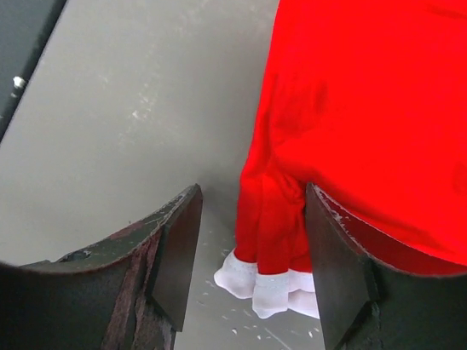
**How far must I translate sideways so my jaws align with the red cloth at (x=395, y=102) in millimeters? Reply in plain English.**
60 mm right.

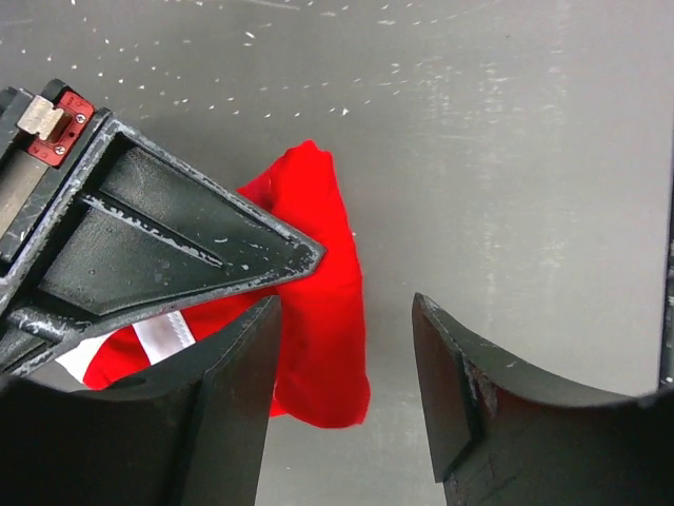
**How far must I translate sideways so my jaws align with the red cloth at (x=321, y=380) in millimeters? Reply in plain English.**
9 mm left.

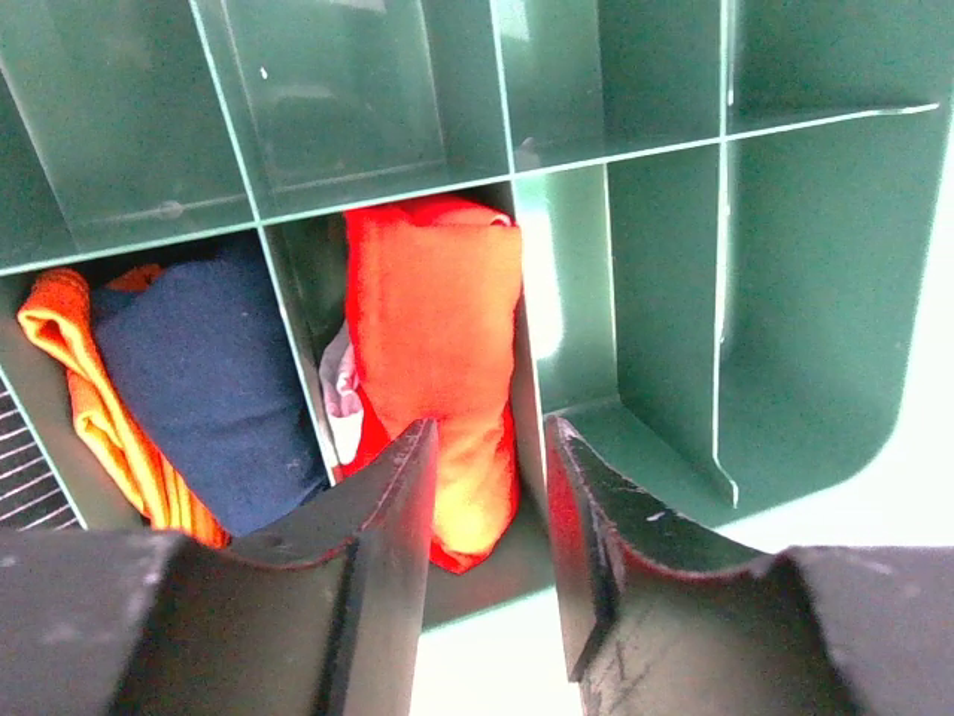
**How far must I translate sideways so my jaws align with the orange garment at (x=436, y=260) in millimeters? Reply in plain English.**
13 mm left.

